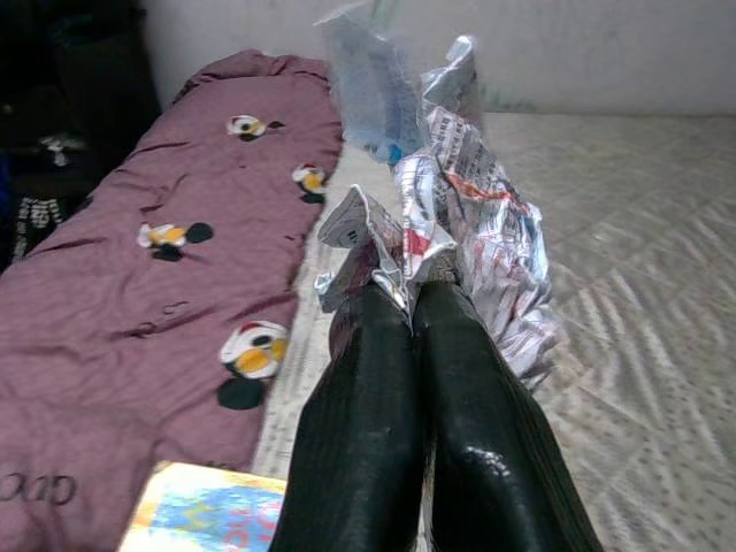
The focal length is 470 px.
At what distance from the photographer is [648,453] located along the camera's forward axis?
0.499m

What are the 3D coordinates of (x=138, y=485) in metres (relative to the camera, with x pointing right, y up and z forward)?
(-0.217, -0.200, 0.441)

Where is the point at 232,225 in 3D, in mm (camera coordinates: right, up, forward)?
(-238, 84, 823)

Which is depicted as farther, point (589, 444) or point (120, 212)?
point (120, 212)

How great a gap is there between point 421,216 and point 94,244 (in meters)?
0.833

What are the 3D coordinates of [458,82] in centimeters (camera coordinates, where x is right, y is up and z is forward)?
(2.4, 5.1, 12.4)

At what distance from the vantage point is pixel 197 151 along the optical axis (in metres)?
1.035

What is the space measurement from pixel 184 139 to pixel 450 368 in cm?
114.0

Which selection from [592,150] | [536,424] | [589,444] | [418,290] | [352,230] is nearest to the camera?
[536,424]

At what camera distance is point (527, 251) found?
13.5 cm

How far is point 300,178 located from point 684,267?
698 millimetres

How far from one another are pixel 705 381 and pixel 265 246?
640 millimetres

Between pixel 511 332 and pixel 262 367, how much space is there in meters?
0.491

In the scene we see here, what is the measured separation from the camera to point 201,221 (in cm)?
82.9

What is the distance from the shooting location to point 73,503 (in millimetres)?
406

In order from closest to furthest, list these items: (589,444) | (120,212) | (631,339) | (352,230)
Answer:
(352,230)
(589,444)
(631,339)
(120,212)

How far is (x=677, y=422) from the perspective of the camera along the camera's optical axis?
52.9 centimetres

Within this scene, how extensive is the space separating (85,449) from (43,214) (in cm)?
97.9

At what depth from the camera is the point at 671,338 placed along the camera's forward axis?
2.074ft

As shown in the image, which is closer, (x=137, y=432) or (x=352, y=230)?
(x=352, y=230)

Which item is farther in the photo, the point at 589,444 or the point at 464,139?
the point at 589,444

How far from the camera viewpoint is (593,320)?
0.662 metres

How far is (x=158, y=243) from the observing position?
0.779m
